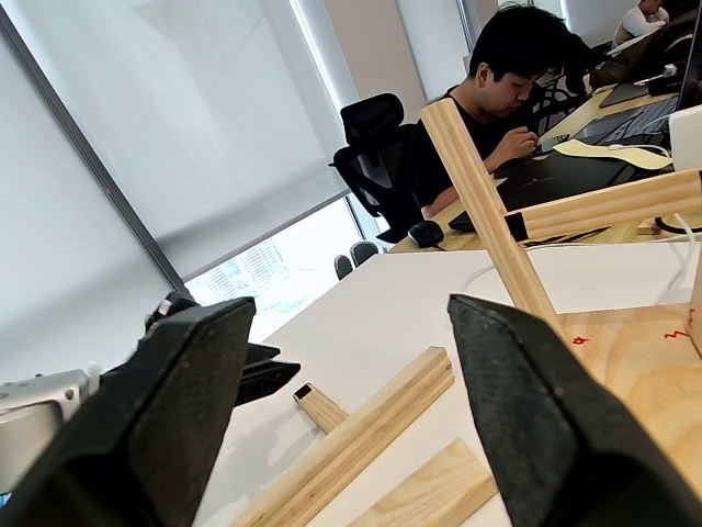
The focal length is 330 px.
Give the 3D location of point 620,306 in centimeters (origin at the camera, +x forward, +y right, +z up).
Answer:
(30.7, 24.8, -2.2)

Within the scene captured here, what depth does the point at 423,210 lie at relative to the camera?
3.355ft

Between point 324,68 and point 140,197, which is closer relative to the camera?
point 140,197

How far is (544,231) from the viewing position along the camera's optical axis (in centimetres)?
23.7

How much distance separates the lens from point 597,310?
0.32 metres

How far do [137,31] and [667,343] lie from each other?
165.7 cm

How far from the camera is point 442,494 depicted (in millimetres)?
216

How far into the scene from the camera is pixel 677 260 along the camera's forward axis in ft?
1.06

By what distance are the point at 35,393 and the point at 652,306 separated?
441mm

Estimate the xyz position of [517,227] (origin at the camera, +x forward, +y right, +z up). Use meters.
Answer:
(0.243, 0.121, 0.040)

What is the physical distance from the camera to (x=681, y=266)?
316 millimetres

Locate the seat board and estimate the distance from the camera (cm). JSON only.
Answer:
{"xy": [635, 361], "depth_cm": 23.3}

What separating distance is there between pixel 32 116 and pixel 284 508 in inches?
54.80

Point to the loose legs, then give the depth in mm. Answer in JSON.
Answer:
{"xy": [373, 434], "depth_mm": 283}

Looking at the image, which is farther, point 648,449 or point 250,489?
point 250,489

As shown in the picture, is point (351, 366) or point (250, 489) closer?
point (250, 489)

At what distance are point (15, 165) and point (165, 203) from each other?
1.374 feet

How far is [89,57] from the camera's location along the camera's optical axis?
1.10m

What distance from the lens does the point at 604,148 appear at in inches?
26.11
